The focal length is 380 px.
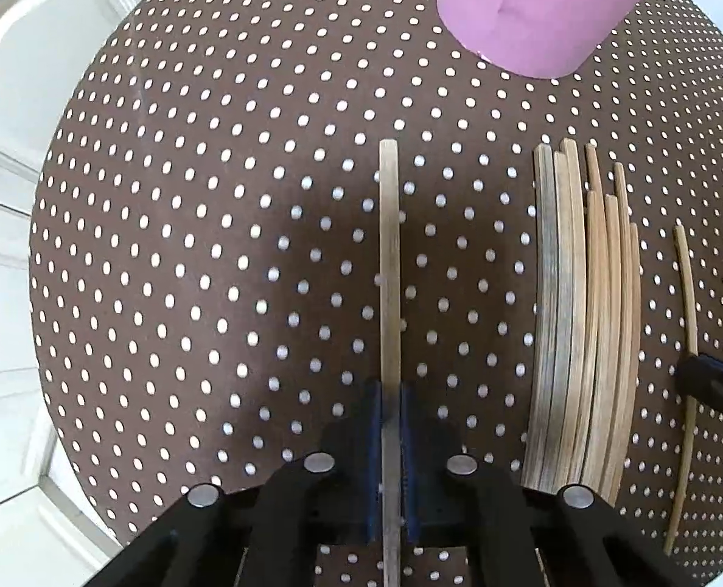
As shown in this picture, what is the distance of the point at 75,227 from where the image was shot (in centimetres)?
12.9

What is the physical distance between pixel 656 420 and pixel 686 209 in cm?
10.6

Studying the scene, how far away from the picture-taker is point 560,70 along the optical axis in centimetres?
12.8

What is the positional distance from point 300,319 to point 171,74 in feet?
0.42

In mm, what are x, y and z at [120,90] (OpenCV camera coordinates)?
(-118, -97, 134)

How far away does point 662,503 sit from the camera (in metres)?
0.12

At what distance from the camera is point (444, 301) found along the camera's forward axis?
5.07 inches

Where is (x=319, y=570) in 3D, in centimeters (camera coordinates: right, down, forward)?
(-1.9, 10.9, 11.8)

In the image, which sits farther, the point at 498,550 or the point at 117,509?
the point at 117,509

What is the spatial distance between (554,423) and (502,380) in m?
0.03

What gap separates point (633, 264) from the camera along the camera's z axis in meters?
0.13

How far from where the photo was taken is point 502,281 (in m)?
0.13

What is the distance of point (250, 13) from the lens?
0.14m

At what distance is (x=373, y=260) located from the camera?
12.9 centimetres

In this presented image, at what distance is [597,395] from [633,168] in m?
0.11

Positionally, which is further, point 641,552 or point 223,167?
point 223,167

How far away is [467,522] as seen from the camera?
0.06 m

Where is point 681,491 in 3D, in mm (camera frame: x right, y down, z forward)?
(164, 104, 120)

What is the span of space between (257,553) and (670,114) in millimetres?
251

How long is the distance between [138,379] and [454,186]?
0.461 feet
